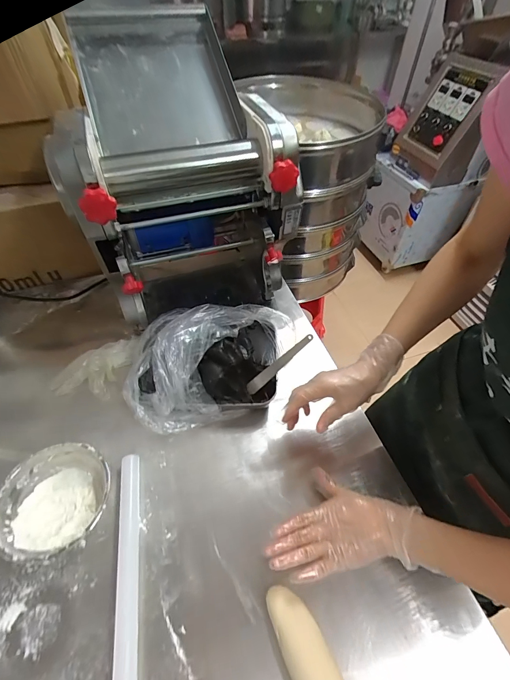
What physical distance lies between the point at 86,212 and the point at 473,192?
1848mm

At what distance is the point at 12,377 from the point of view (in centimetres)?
90.3

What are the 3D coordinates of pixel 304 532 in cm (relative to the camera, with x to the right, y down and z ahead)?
(6.6, 25.5, 42.6)

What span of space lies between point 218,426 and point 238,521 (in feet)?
0.511

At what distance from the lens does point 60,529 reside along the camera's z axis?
17.64 inches

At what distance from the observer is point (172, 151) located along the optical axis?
478 mm

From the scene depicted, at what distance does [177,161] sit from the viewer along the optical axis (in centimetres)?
48.5

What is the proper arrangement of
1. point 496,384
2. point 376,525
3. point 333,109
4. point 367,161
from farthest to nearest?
point 333,109
point 367,161
point 376,525
point 496,384

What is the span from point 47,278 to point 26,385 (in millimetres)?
358

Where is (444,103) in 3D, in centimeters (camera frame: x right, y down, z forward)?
(82.4, -103.1, 140.7)

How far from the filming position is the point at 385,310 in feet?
6.795

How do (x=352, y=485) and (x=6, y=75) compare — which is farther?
(x=6, y=75)

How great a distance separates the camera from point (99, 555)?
446 mm

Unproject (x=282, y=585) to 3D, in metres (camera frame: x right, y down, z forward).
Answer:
(0.035, 0.321, 0.420)

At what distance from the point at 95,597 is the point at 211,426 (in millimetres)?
267

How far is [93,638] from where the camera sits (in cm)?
39.2

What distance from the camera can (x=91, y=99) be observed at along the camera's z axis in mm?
534

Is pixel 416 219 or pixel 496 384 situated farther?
pixel 416 219

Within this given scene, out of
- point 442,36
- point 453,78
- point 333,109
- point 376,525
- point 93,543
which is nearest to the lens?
point 376,525

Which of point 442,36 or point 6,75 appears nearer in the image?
point 6,75

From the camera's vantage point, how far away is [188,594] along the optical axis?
0.416m

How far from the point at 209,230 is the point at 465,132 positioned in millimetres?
1323

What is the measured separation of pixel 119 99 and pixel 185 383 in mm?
487
